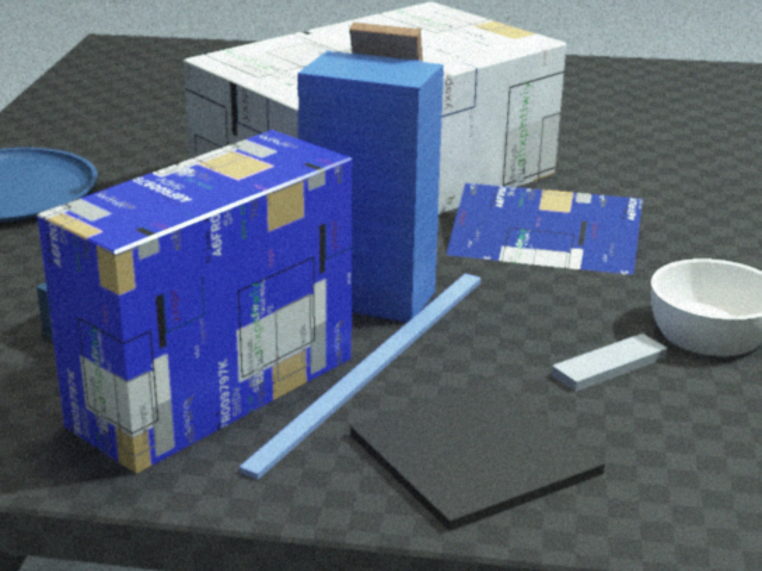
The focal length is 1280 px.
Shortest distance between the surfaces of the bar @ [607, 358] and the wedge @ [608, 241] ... 0.091 metres
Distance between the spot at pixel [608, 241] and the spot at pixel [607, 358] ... 0.154 metres
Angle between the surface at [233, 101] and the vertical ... 0 degrees
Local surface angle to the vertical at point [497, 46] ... 90 degrees
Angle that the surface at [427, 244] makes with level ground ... 90 degrees
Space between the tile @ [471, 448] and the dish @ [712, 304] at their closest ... 0.115 metres
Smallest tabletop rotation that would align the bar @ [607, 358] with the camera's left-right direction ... 34 degrees
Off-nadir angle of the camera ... 63 degrees
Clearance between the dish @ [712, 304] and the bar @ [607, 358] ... 0.011 metres
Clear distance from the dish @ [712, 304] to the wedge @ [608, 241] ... 0.048 metres
